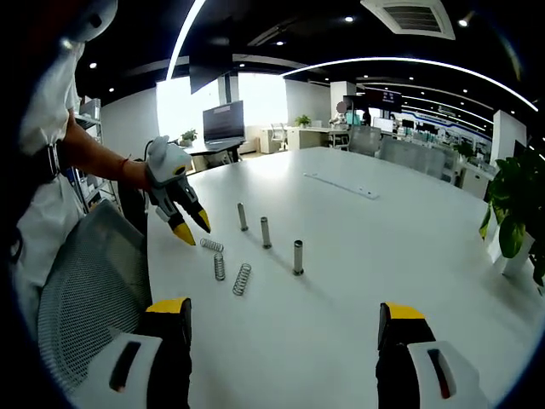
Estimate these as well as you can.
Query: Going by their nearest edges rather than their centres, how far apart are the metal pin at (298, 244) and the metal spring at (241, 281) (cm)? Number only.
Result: 6.6
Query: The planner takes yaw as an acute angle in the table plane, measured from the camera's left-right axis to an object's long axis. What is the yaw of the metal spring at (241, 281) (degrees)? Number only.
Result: 77
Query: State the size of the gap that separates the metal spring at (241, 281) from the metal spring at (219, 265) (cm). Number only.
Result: 2.2
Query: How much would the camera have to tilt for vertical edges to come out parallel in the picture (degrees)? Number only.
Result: 27
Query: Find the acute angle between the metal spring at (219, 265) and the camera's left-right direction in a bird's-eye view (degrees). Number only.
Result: 72
